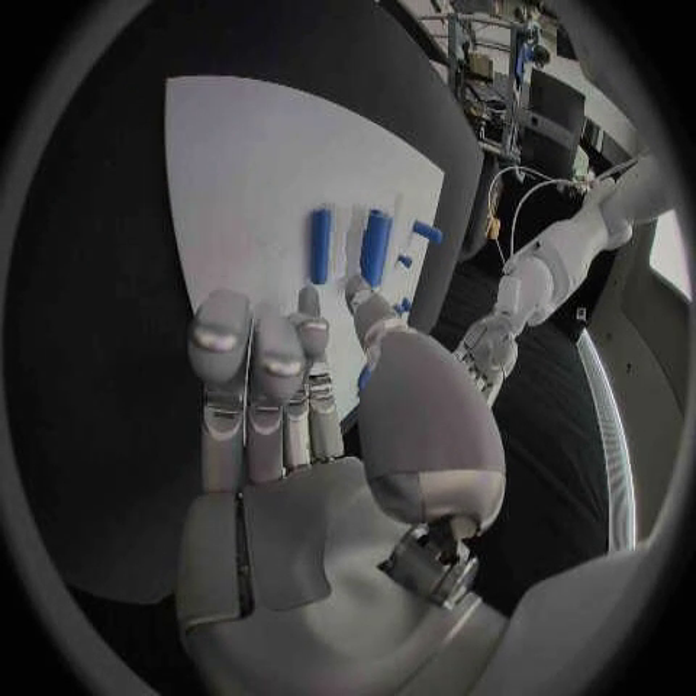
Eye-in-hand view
Looking at this photo, is the spot at pixel (440,264) farther from the camera than the spot at pixel (341,254)? -> Yes
Looking at this photo, is the spot at pixel (464,255) farther from the camera than the spot at pixel (279,308)? -> Yes
Looking at this photo, is the spot at pixel (458,209) farther from the camera than the spot at pixel (366,190)? -> Yes
dist the spot at pixel (440,264) to the spot at pixel (458,209)? I need it in mm. Number only. -> 137
